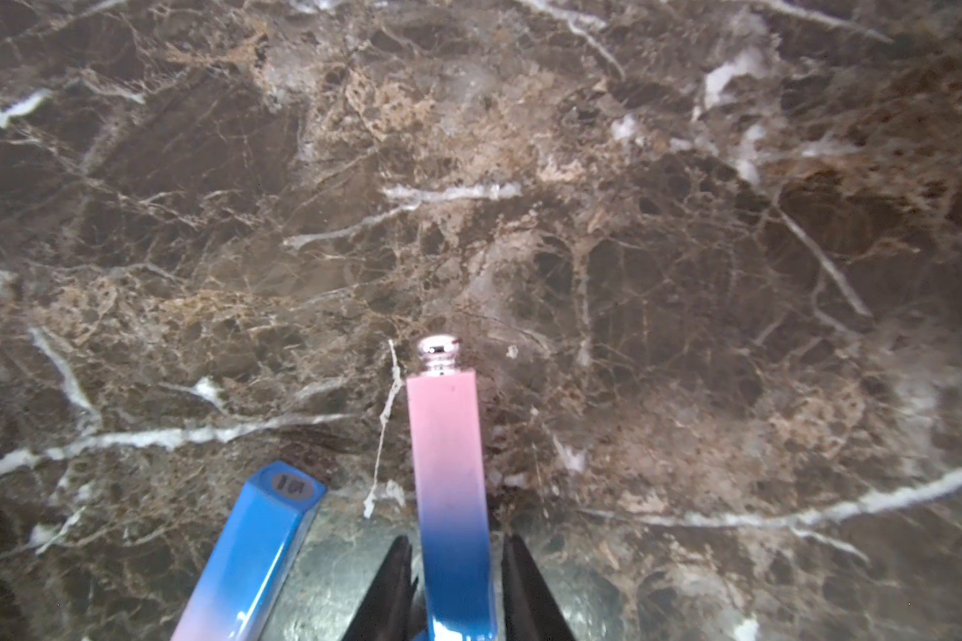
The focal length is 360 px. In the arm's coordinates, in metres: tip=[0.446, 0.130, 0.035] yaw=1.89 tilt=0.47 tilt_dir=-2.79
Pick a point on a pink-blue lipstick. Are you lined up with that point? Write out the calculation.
Pink-blue lipstick: at (447, 444)
Spot straight below the gripper: (457, 516)
Offset right in the picture ≈ -0.004 m
Offset up in the picture ≈ 0.018 m
Picture right, in the arm's axes = (cos(yaw), sin(yaw)) = (cos(1.89), sin(1.89)) = (-0.314, 0.949)
Picture up, in the arm's axes = (-sin(yaw), cos(yaw)) = (-0.949, -0.314)
Move = offset right × picture right + offset up × picture up = -0.004 × (-0.314, 0.949) + 0.018 × (-0.949, -0.314) = (-0.016, -0.009) m
Goal = tip + move = (0.446, 0.130) + (-0.016, -0.009) = (0.430, 0.121) m
Length of the move = √((-0.016)² + (-0.009)²) = 0.018 m
Lined up (within 0.02 m)? 0.018 < 0.02, so yes
